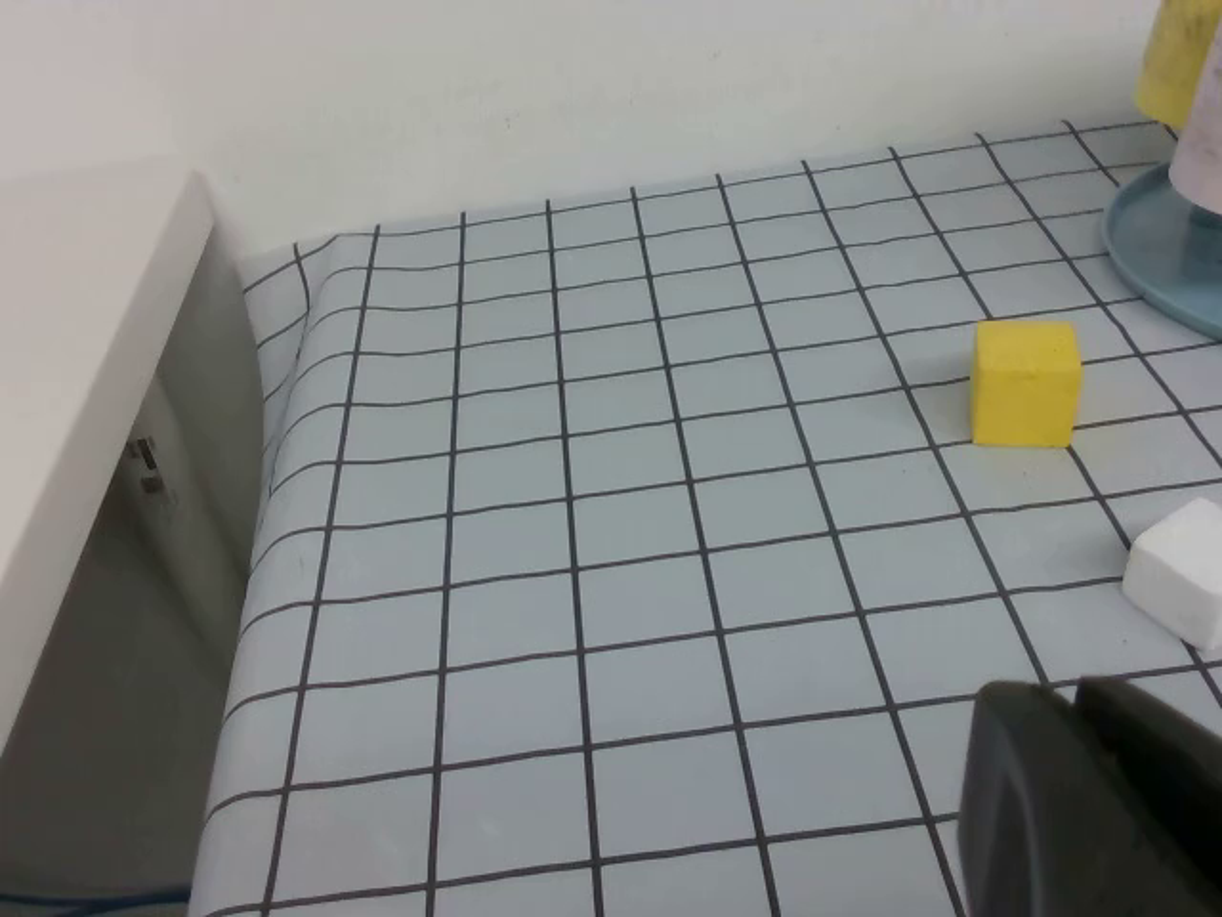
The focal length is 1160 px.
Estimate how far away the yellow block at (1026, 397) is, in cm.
46.4
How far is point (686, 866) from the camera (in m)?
0.349
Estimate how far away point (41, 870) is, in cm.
92.1
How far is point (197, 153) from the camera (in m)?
0.668
